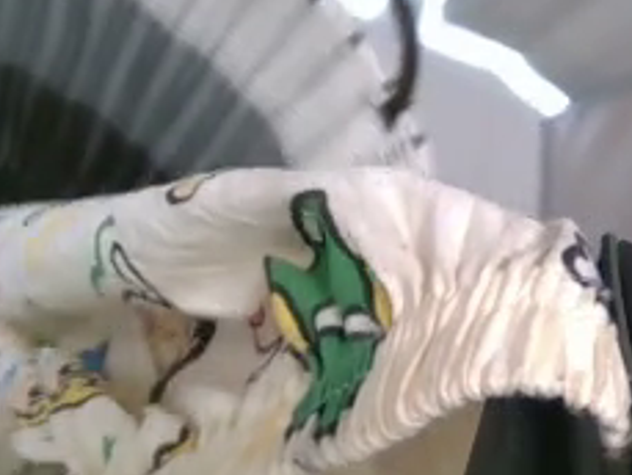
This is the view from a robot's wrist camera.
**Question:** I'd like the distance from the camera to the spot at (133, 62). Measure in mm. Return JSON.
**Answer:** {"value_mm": 767}

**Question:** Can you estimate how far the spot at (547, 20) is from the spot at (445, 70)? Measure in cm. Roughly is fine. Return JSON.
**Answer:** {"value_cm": 17}

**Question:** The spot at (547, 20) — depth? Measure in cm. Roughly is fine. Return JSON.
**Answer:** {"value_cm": 121}

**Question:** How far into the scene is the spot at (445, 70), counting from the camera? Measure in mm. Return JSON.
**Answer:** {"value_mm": 1300}

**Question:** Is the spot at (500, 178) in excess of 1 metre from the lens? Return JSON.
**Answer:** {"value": true}

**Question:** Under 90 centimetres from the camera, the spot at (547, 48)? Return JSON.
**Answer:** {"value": false}

